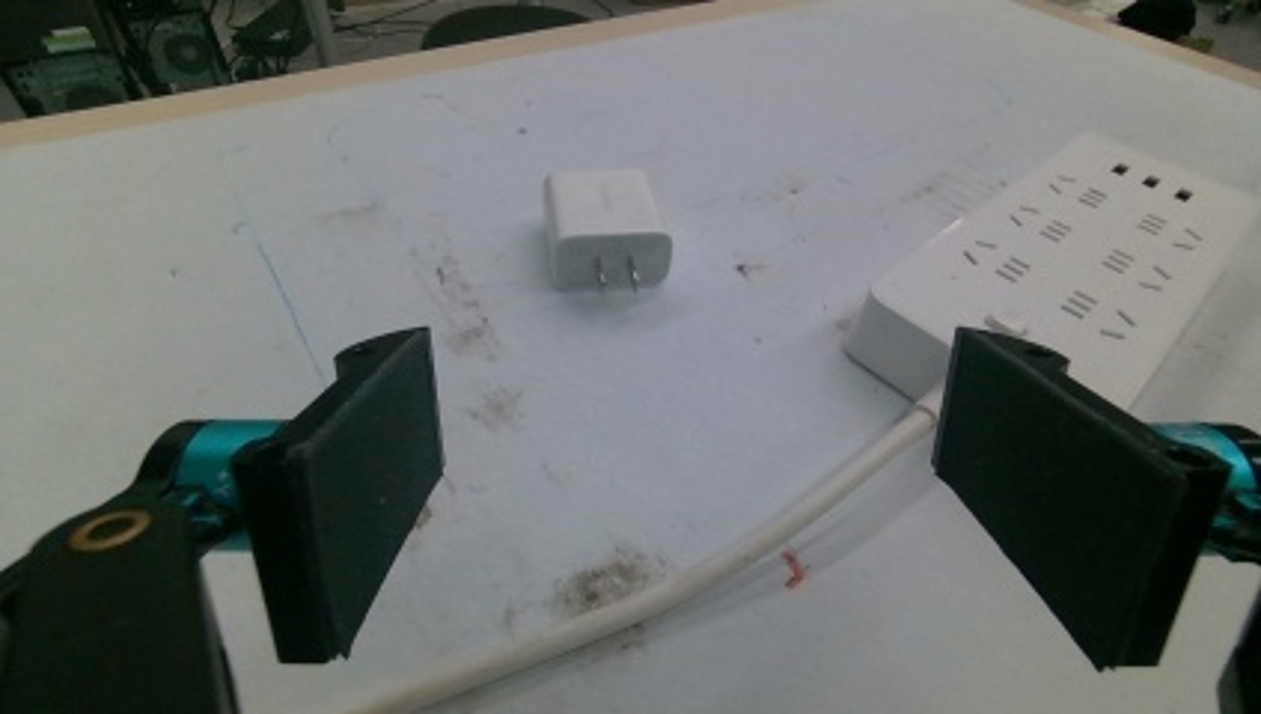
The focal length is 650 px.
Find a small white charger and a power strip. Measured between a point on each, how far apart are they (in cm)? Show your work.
Small white charger: pixel (611, 245), depth ~ 24.9 cm
Power strip: pixel (1078, 269), depth ~ 25.0 cm
Gap across the image ~ 18.2 cm
Depth gap = 25.0 - 24.9 = 0.1 cm
Total distance = sqrt(gap across the image**2 + depth gap**2) = sqrt(18.2**2 + 0.1**2) = 18.2 cm
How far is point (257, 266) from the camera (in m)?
0.260
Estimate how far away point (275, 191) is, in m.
0.297
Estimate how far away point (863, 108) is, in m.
0.407
